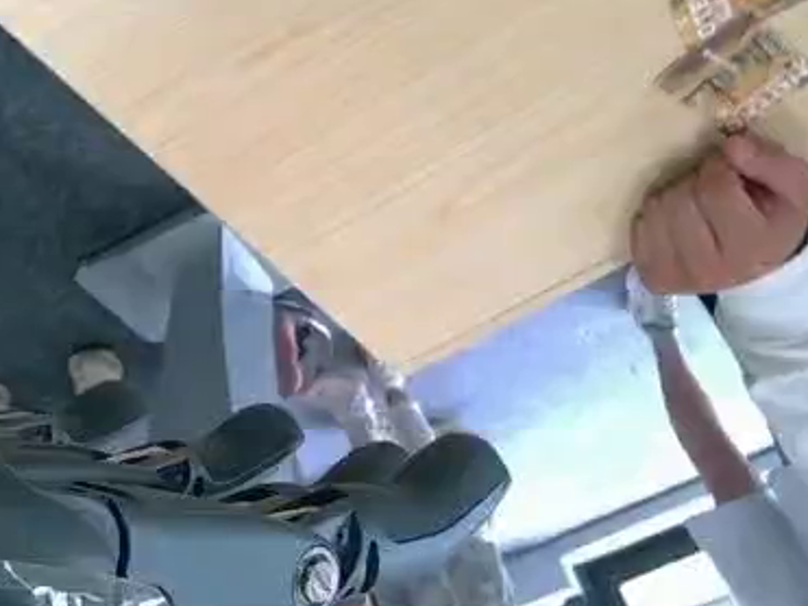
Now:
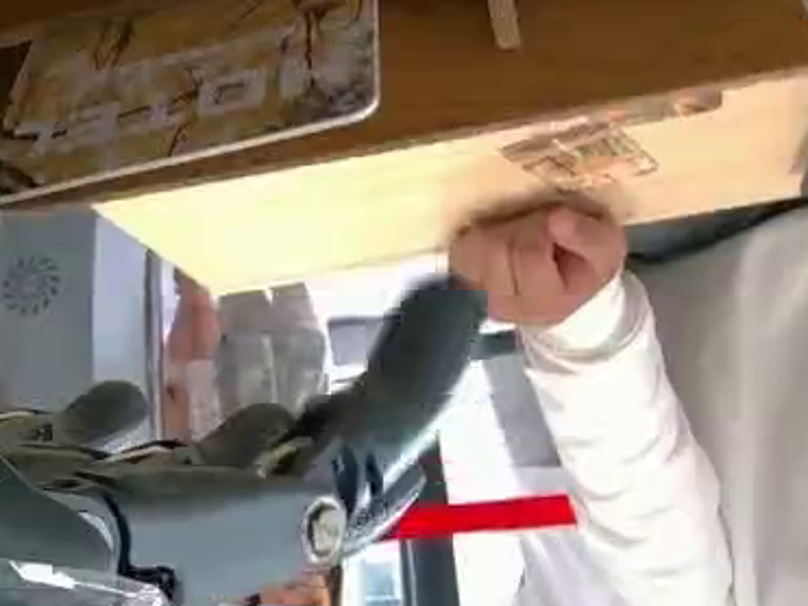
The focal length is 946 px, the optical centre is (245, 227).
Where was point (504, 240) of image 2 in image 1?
[687, 204]
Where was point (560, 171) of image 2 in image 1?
[721, 99]
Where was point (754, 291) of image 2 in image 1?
out of view
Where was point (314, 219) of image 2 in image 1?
[484, 236]
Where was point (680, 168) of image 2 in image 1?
out of view
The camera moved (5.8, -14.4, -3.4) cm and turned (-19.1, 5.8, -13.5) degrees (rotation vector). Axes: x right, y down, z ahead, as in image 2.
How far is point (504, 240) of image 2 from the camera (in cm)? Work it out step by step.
In image 1: (687, 204)
Lens distortion: small
With the camera's turn undone = (687, 204) rotated by (19.1, -5.8, 13.5) degrees = (623, -18)
Disparity in y = -18 − 240 = -258 px
Pixels from centre = -18 − 227 = -245 px
Depth = (focal length × move down − pixels from centre × move ahead) ÷ disparity = (946 × (-14.4) − (-245) × (-3.4)) ÷ (-258) = (-13622.4 − 833) ÷ (-258) = -14455.4 ÷ (-258) = 56.0 cm
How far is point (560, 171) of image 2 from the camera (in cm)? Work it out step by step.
In image 1: (721, 99)
Lens distortion: small
With the camera's turn undone = (721, 99) rotated by (19.1, -5.8, 13.5) degrees = (696, -118)
Disparity in y = -118 − 171 = -289 px
Pixels from centre = -118 − 227 = -345 px
Depth = (focal length × move down − pixels from centre × move ahead) ÷ disparity = (946 × (-14.4) − (-345) × (-3.4)) ÷ (-289) = (-13622.4 − 1173) ÷ (-289) = -14795.4 ÷ (-289) = 51.2 cm
